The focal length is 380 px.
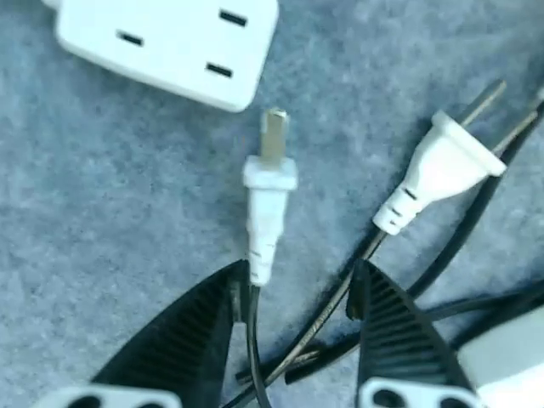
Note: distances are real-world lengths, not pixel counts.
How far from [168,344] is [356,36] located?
0.094 metres

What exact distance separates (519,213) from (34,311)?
0.173 metres

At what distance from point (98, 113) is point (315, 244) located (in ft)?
0.260

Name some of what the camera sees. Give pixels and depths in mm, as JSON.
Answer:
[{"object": "grey carpet", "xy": [102, 169], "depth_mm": 121}, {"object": "outlet socket", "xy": [169, 42], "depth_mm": 89}, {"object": "white two-prong plug", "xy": [262, 204], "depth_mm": 116}]

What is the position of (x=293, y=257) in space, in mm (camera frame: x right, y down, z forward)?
(4, 19, 132)

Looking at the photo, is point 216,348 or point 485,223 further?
point 485,223

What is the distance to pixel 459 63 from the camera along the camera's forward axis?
109 millimetres

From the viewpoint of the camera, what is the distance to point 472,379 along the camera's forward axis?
12.7cm

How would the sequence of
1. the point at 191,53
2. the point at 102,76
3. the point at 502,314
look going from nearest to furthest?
the point at 191,53, the point at 102,76, the point at 502,314

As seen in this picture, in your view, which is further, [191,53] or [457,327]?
[457,327]

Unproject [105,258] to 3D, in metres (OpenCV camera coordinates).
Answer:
(-0.060, 0.019, 0.132)

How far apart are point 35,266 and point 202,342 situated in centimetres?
7.9

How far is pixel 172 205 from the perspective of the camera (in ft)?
0.411

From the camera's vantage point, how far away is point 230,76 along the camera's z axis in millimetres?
93

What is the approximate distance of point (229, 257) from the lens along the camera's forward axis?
132 millimetres

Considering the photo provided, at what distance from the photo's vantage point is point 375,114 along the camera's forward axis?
0.114m

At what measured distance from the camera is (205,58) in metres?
0.091

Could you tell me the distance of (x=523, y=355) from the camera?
0.121 m
